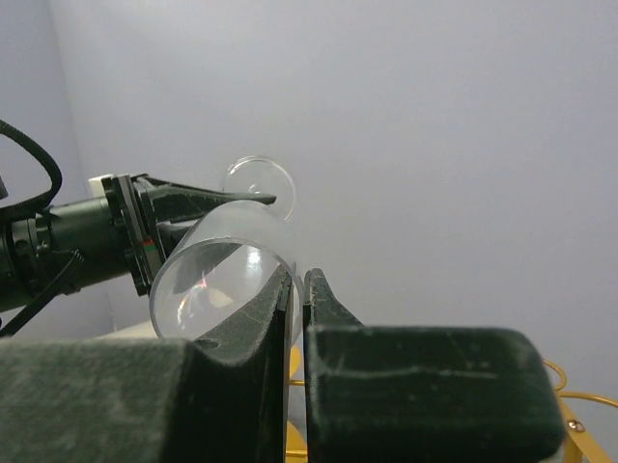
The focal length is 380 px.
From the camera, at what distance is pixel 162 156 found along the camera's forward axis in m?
0.68

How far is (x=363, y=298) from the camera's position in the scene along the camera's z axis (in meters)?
0.64

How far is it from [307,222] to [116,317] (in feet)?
1.55

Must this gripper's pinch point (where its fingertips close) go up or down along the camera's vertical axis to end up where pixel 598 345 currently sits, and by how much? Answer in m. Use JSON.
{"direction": "down", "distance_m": 0.159}

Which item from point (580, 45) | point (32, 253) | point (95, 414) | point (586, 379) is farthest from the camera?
point (586, 379)

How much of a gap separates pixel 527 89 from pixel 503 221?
186 millimetres

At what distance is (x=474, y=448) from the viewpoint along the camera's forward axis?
0.092 ft

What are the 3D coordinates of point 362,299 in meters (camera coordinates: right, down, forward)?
(0.079, 0.120, 0.645)

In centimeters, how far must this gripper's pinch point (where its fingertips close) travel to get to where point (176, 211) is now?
12.1

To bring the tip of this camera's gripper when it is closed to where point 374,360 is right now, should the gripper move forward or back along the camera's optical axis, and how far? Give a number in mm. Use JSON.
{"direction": "back", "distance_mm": 117}

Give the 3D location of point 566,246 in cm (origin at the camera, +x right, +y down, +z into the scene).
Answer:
(36.1, 2.5, 54.3)

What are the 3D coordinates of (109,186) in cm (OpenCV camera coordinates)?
(-12.8, -2.6, 23.3)

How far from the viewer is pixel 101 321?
76.5 cm

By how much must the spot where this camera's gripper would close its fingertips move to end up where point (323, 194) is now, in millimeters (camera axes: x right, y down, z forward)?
(14, -73, 471)

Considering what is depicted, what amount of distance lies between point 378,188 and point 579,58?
12.29 inches

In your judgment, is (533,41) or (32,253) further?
(533,41)

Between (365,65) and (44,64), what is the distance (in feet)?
1.82

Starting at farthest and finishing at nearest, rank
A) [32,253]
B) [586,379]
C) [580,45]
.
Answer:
1. [586,379]
2. [580,45]
3. [32,253]

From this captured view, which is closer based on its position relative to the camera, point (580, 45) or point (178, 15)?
point (580, 45)

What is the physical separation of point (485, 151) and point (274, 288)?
50.9 centimetres

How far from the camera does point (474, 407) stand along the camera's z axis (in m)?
0.03

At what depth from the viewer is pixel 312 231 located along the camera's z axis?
63.9cm

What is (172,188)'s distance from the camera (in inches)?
9.27

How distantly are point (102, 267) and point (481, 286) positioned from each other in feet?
1.74

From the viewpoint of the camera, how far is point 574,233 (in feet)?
1.76

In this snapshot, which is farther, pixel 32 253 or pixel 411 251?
pixel 411 251

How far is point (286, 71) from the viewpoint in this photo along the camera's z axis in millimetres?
590
